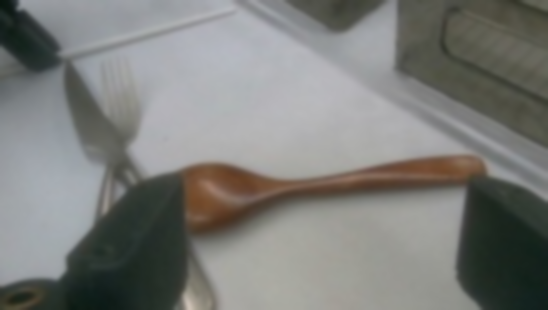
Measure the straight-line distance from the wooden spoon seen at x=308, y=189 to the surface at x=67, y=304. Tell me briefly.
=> Roughly 7.1 inches.
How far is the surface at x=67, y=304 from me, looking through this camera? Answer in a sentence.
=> It's about 2.6 inches away.
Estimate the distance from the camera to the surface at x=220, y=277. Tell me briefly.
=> About 9.0 inches from the camera.
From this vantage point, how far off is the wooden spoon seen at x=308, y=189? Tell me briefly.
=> Maybe 9.4 inches.
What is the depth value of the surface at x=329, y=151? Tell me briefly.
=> Approximately 10.4 inches.
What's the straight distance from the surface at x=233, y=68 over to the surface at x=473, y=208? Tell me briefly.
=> About 9.9 inches apart.
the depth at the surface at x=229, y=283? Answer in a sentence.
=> The camera is 8.9 inches from the surface at x=229, y=283.
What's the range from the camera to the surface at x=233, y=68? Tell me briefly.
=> Roughly 12.6 inches.
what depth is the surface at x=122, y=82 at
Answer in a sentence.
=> That's 13.0 inches.
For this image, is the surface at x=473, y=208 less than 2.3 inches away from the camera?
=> No
